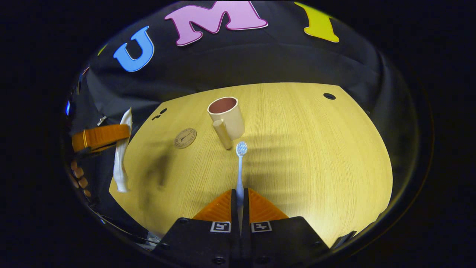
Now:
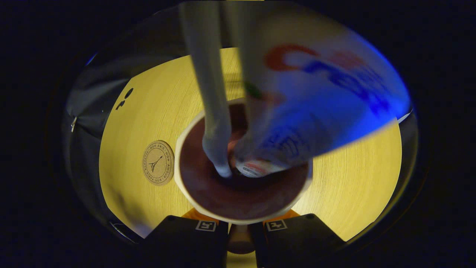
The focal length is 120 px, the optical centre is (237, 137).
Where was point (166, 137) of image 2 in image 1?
[193, 126]
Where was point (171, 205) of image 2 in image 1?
[185, 157]
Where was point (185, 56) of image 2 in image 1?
[204, 92]
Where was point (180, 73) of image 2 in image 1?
[203, 101]
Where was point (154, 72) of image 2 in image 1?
[184, 100]
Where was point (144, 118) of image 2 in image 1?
[180, 121]
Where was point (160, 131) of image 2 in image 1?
[189, 125]
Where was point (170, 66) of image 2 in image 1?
[195, 97]
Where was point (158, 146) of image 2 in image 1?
[188, 130]
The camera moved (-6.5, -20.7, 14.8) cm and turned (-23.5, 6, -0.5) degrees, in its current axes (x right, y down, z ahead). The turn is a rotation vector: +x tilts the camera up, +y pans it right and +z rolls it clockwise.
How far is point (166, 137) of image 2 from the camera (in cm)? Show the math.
Match in image 1: (193, 126)
Lens distortion: too large to triangulate
Depth ≈ 19.6 cm
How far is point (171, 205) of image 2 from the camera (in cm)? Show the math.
Match in image 1: (185, 157)
Lens distortion: too large to triangulate
Depth ≈ 15.8 cm
